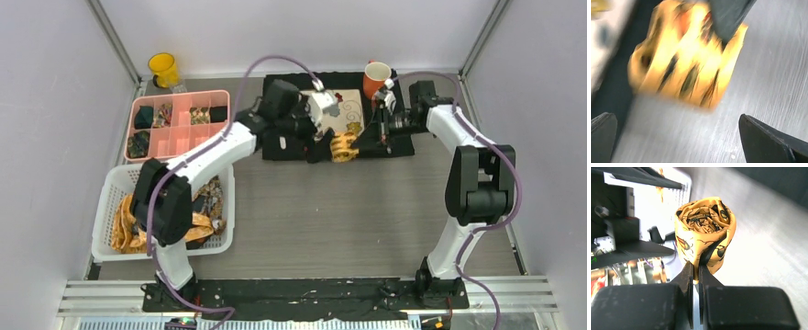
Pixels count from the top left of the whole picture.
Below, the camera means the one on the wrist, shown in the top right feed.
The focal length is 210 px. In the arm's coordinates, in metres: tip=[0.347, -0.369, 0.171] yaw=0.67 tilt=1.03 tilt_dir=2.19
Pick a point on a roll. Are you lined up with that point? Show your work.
Roll: at (687, 63)
Where the gripper would land if lowered vertically: (668, 121)
Error right in the picture ≈ 0.005 m
Error up in the picture ≈ 0.035 m
Picture right, in the arm's axes = (cos(yaw), sin(yaw)) = (cos(0.67), sin(0.67)) = (0.784, 0.621)
Picture up, in the arm's axes = (-sin(yaw), cos(yaw)) = (-0.621, 0.784)
Move = error right × picture right + error up × picture up = 0.005 × (0.784, 0.621) + 0.035 × (-0.621, 0.784) = (-0.018, 0.031) m
Target = tip + move = (0.347, -0.369) + (-0.018, 0.031) = (0.329, -0.338) m
Distance to move = √((-0.018)² + 0.031²) = 0.036 m
Lined up (within 0.02 m)? 0.036 ≥ 0.02, so no
